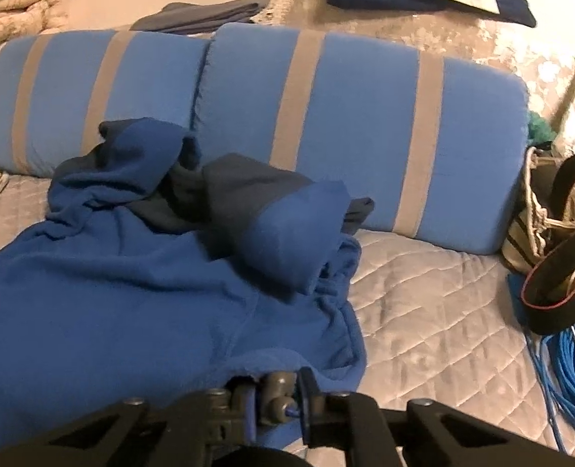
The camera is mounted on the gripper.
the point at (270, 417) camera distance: 11 cm.
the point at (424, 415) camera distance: 8 cm.
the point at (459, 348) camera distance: 42 cm.
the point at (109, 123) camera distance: 52 cm.
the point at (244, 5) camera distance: 72 cm.
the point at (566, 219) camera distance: 51 cm.
